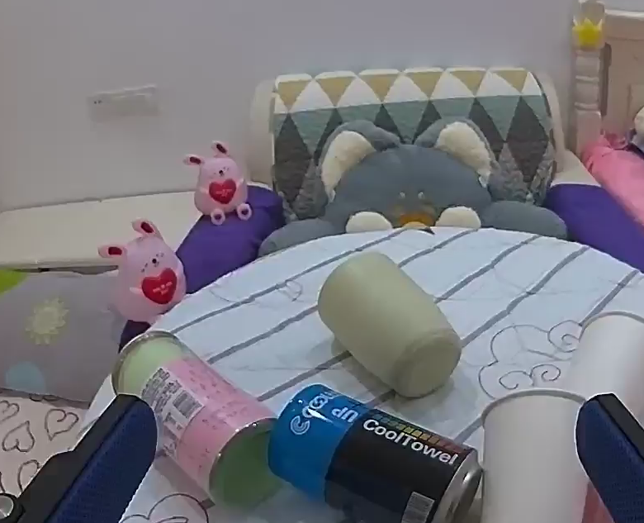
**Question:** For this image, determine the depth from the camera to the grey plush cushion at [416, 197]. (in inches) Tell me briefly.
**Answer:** The grey plush cushion at [416, 197] sits about 39.5 inches away.

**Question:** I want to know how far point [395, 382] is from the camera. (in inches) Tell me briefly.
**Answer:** That's 13.8 inches.

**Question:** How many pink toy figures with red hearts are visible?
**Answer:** There are two pink toy figures with red hearts.

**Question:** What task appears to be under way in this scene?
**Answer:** A gripper appears to be about to pick up or arrange the cups and cans on the table.

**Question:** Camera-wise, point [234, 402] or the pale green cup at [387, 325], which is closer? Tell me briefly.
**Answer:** Pretty sure it's point [234, 402].

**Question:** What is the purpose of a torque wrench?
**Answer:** A torque wrench is used to tighten a fastener to a specified torque.

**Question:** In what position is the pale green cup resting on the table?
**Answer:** Lying on its side

